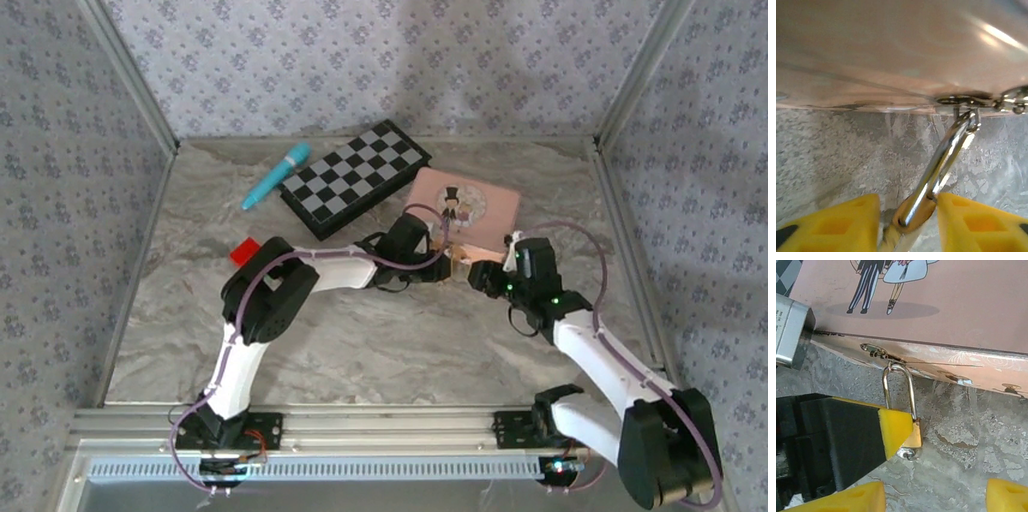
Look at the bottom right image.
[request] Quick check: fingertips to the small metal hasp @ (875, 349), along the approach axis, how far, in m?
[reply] 0.087 m
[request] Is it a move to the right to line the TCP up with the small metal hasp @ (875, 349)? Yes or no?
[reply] no
